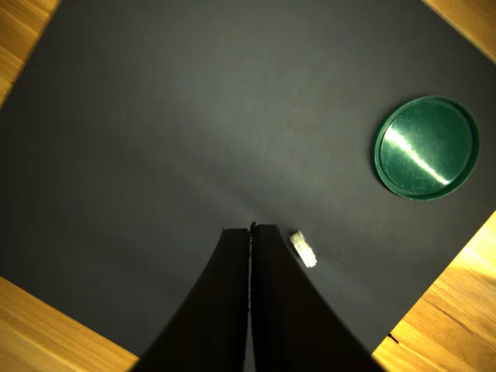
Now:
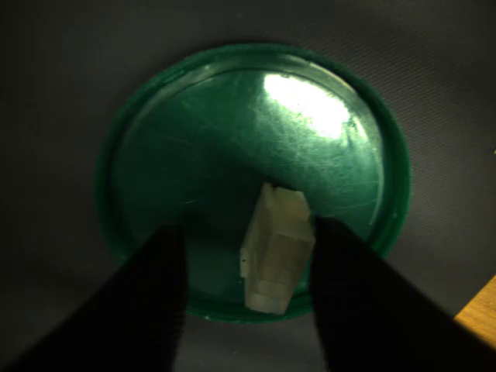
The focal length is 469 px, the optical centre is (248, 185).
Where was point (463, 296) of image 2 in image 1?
out of view
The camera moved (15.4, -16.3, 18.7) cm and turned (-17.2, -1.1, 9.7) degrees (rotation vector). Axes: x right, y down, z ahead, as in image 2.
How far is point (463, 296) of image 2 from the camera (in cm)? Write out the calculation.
Match in image 1: out of view, so can't triangulate
Depth by eye ≈ 16.0 cm
